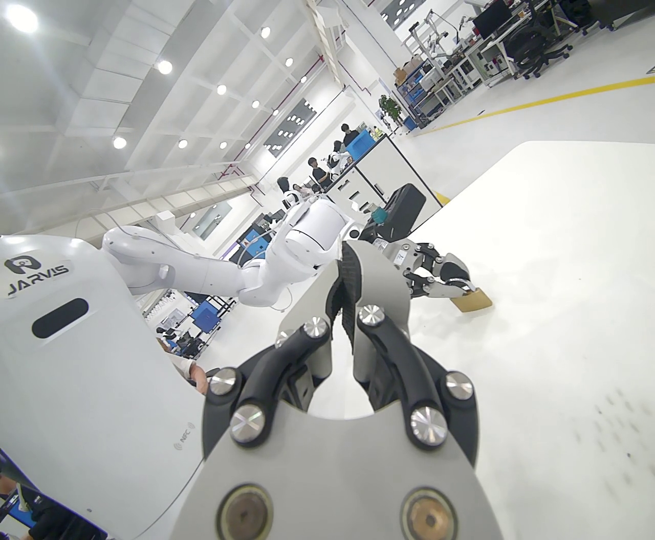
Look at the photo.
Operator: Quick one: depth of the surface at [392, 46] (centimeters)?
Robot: 432.7 cm from the camera.
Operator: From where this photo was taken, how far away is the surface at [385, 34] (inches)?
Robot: It's 167.9 in away.
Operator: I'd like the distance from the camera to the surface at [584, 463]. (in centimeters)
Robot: Roughly 15.5 cm from the viewpoint.
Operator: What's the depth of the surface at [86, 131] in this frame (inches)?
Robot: That's 109.1 in.
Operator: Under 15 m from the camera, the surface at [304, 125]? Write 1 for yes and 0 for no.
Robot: 1
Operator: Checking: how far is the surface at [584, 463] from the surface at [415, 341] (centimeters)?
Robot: About 23.6 cm, straight-line.
